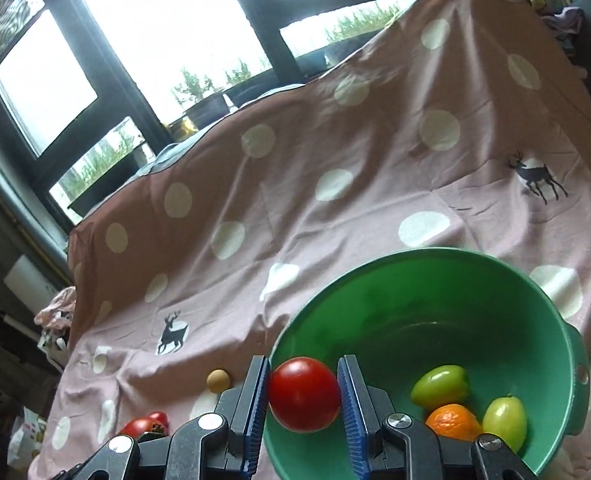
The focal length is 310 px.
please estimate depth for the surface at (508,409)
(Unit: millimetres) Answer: About 137 mm.
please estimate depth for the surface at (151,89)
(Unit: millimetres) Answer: About 1057 mm.
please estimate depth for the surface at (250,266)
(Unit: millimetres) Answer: About 455 mm.
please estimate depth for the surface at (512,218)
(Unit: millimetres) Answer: About 302 mm.
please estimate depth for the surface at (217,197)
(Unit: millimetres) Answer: About 561 mm.
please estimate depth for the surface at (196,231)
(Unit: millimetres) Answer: About 568 mm.
